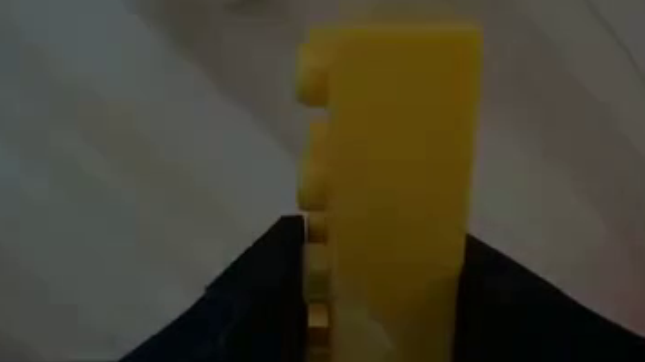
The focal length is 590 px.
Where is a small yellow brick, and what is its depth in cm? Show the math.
Location: (386, 194)
Edges: (307, 226), (468, 226)
Span in the image = 468 - 307 = 161 px
Real span ~ 2.4 cm
Depth = focal length * real span / span in the image = 590 * 2.4 / 161 = 8.8 cm
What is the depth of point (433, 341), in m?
0.088
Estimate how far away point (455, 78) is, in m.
0.079
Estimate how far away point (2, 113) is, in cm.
17.6
